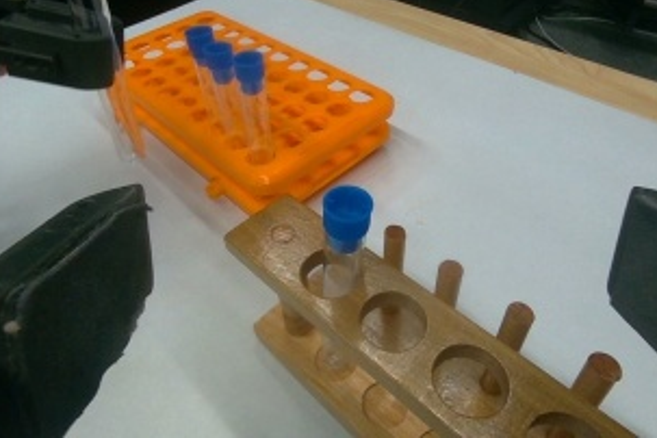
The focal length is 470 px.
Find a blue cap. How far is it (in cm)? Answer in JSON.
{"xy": [350, 200], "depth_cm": 15.4}
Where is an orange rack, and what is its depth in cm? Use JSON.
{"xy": [330, 107], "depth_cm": 32.4}
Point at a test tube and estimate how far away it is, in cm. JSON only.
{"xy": [250, 59], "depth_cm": 24.1}
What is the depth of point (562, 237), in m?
0.29
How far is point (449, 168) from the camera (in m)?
0.34
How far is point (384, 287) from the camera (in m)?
0.17
